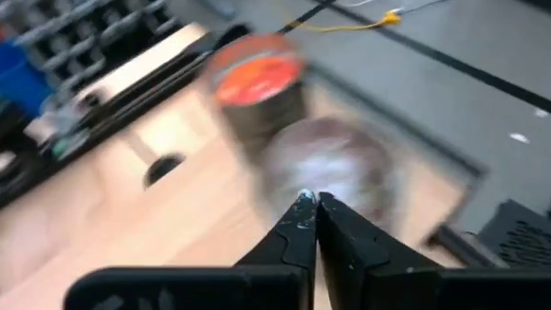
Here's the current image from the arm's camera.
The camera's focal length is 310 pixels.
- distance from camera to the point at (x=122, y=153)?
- approx. 53.0 cm
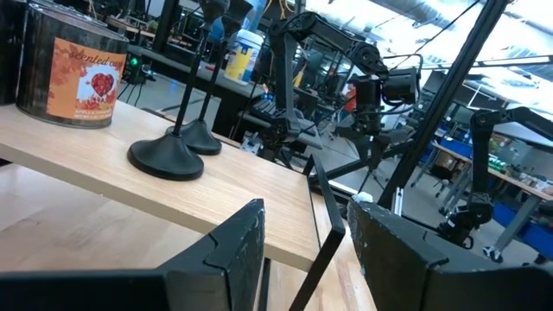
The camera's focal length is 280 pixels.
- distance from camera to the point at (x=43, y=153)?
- approx. 20.7 cm
